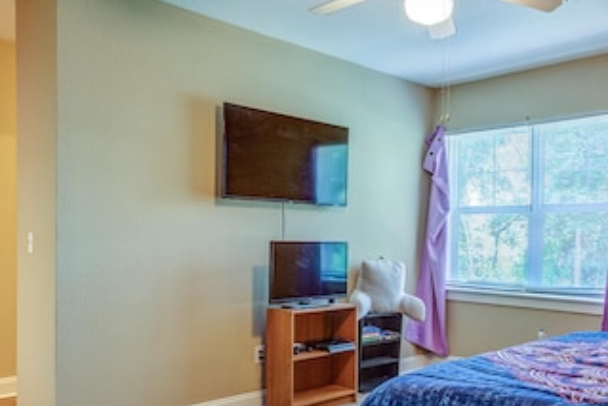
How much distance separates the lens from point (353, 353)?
4.20m

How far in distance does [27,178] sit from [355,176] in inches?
83.6

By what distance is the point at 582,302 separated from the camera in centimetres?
387

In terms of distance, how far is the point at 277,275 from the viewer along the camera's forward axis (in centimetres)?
392

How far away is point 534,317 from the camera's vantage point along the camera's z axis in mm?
4171

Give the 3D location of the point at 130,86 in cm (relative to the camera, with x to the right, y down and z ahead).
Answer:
(-93, -64, 361)

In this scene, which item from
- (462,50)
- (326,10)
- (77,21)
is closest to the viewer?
(326,10)

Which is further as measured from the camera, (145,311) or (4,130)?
(4,130)

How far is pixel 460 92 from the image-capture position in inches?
195

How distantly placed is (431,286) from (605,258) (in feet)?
4.90

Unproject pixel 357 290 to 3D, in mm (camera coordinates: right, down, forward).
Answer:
(414, 662, 4366)

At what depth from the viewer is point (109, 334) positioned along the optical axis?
3.46 m

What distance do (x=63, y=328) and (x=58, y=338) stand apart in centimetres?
5

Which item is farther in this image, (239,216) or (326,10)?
(239,216)

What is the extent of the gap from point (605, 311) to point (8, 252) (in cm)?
429

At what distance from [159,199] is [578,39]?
2.83 metres

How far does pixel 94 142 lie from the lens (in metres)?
3.47

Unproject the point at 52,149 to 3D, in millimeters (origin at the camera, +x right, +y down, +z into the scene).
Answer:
(-1259, -262, 3389)

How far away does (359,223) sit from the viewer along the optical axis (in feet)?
15.0

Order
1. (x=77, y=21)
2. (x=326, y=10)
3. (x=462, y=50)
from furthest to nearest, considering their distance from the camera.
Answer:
1. (x=462, y=50)
2. (x=77, y=21)
3. (x=326, y=10)

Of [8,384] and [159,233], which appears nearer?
[159,233]

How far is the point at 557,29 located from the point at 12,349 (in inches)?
174

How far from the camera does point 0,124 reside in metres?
4.74
